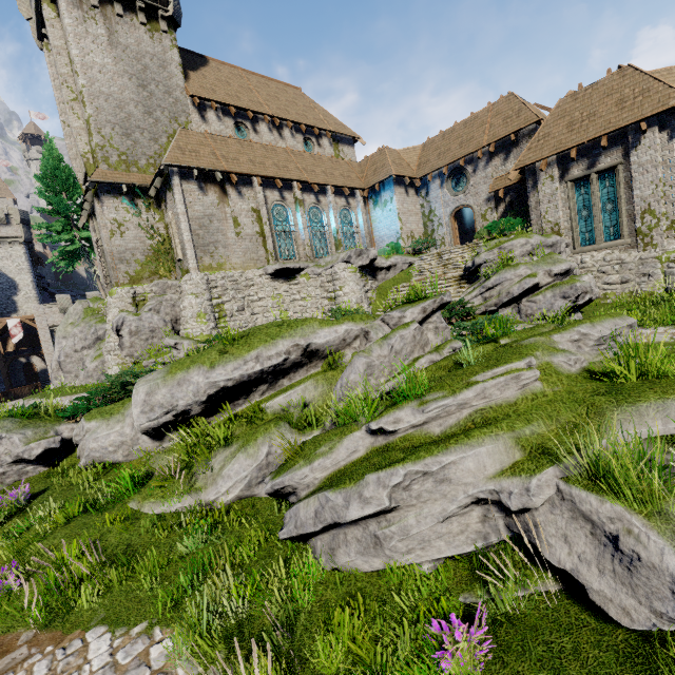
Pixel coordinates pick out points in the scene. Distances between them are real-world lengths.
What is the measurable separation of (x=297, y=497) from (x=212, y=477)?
2.74 metres

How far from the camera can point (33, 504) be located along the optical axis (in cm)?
870

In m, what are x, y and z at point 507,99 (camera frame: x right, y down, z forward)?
(11.36, -15.87, 22.52)

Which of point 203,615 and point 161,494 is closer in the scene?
point 203,615

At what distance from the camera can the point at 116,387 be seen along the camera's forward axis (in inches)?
444

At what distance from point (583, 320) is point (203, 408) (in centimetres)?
940

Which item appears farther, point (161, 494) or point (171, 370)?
point (171, 370)

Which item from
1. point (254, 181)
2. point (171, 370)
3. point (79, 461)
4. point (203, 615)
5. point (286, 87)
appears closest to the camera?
point (203, 615)

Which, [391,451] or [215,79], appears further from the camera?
[215,79]

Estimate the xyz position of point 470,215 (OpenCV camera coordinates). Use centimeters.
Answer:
(1177, -1075, 2978)

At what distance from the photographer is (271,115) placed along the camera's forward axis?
25188 millimetres

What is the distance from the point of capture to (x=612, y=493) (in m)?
3.46

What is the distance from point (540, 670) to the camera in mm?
3398

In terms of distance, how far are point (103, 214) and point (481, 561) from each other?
75.6ft

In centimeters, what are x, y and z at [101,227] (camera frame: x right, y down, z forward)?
(-1338, -626, 1916)

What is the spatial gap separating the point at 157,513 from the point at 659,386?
9539mm

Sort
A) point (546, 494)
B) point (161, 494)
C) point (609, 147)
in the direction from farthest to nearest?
1. point (609, 147)
2. point (161, 494)
3. point (546, 494)

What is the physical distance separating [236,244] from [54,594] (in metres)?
17.8

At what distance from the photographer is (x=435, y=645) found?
149 inches

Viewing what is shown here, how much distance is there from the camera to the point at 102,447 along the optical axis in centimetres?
984

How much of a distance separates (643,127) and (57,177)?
36629 millimetres

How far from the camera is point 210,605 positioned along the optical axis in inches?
186

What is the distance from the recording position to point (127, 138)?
19.6 meters
